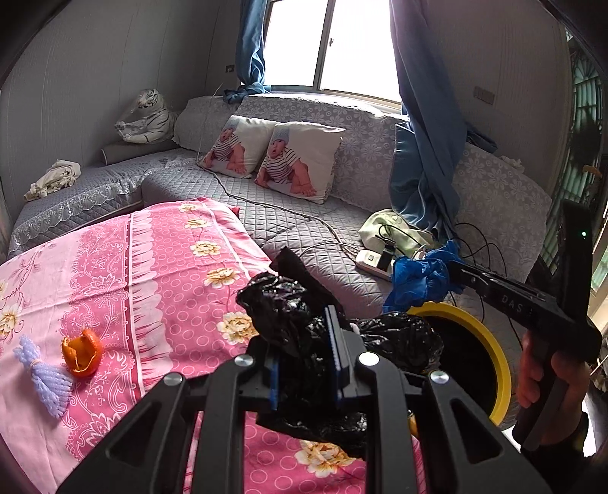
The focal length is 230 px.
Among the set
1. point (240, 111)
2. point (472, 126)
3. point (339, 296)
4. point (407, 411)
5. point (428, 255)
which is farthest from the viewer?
point (240, 111)

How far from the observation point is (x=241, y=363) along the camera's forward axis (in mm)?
79

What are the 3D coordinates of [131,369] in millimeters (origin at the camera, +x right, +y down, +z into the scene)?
(-196, 125, 188)

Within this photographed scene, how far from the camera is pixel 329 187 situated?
1.02 metres

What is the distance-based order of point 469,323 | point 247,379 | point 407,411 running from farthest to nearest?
point 469,323
point 247,379
point 407,411

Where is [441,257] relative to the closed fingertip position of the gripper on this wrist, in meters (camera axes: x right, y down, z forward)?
(0.144, -0.036, 0.084)

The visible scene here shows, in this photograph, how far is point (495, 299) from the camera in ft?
0.44

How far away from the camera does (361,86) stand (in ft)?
4.26

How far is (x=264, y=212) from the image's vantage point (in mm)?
821

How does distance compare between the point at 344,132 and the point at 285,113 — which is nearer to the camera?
the point at 344,132

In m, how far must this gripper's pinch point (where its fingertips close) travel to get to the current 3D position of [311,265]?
0.48

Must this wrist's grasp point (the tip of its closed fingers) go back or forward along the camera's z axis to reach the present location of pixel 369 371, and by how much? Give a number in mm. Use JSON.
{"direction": "back", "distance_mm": 57}

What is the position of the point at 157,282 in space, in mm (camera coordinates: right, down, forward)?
(-213, 35, 291)

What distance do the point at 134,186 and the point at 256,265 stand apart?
46.96 inches

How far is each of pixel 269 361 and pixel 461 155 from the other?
3.408 feet

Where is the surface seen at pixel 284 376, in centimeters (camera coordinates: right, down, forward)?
(-0.9, 5.4, 9.8)

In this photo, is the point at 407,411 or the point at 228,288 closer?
the point at 407,411

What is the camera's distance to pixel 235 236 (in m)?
0.45

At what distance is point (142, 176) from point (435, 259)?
147.8 centimetres

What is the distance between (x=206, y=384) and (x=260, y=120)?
1383 millimetres

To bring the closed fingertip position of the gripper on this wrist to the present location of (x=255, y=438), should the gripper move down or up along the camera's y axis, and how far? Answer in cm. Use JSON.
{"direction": "down", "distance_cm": 12.5}

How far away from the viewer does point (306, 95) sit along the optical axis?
1201 millimetres

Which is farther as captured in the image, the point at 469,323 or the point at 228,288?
the point at 469,323

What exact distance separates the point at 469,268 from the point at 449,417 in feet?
0.61

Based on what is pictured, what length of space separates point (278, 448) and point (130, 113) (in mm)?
2213

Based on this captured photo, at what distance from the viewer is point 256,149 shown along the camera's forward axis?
1135 millimetres

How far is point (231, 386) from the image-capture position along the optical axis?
66 millimetres
